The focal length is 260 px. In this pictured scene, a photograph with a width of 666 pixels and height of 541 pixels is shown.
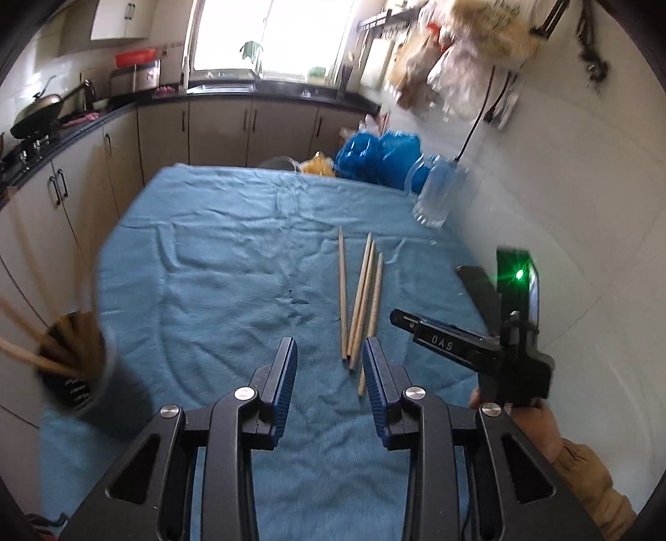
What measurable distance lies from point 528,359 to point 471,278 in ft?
1.070

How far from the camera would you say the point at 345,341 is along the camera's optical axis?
0.287 m

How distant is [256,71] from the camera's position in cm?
120.7

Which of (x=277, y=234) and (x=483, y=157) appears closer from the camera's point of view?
(x=277, y=234)

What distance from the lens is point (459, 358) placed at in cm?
17.2

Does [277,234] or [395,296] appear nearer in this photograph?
[395,296]

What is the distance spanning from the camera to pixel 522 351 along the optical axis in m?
0.140

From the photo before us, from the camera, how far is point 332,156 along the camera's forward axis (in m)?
1.412

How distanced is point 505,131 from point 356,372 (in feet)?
2.243

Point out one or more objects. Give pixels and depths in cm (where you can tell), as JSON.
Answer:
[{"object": "wok", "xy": [37, 112]}, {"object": "glass mug", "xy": [437, 192]}, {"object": "blue cloth", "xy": [233, 266], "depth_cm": 32.5}, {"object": "dark holder cup", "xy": [79, 374]}]

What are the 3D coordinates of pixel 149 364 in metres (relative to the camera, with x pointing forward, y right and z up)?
(0.204, -0.186, -0.089)

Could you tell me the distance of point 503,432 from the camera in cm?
5.2

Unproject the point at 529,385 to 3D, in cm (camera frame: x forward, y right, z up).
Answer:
(12.9, 14.2, -7.7)

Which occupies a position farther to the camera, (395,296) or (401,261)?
(401,261)

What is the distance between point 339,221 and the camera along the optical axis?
45.6 centimetres

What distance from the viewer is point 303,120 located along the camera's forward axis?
122.7 centimetres

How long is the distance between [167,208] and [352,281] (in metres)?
0.343

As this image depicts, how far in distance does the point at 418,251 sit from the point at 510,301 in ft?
0.981
